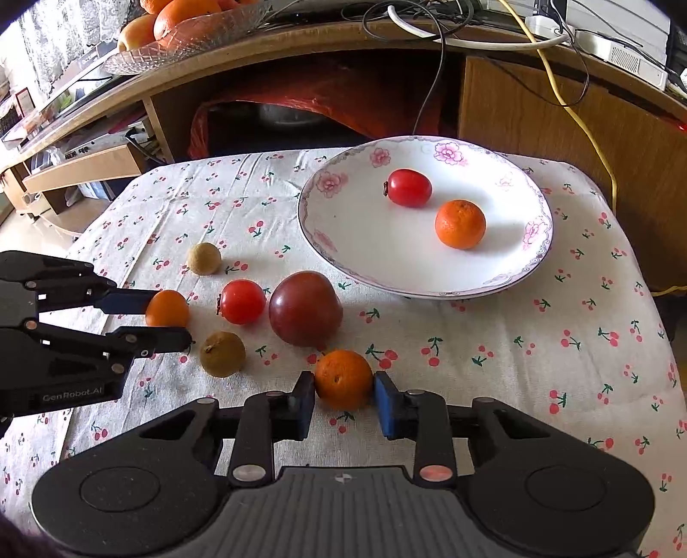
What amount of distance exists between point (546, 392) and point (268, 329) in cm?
16.9

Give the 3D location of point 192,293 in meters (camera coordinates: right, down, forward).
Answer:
(-0.114, -0.006, 0.218)

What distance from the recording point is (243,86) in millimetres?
360

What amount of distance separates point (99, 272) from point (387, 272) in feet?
0.89

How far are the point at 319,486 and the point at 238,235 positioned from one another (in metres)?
0.23

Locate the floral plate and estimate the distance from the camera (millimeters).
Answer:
(532, 262), 159 millimeters

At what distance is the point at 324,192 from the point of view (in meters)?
0.23

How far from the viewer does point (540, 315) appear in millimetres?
174

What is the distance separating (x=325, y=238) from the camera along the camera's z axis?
20.7cm

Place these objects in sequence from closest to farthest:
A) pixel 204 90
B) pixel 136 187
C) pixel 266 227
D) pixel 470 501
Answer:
pixel 470 501
pixel 266 227
pixel 136 187
pixel 204 90

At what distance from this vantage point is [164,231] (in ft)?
0.87

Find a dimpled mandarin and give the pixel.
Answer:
(343,378)

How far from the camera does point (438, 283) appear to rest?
18.9 centimetres

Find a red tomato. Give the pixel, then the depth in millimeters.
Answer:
(408,188), 221 millimeters

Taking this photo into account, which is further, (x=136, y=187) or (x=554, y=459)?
(x=136, y=187)

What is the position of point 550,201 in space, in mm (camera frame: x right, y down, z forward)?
(180, -89, 229)

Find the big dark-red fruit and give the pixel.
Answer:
(305, 307)

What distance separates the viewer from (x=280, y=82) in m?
0.35

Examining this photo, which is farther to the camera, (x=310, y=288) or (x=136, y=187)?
(x=136, y=187)

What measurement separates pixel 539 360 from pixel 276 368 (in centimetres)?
15.3

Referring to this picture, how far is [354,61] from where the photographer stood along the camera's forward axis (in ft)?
1.12
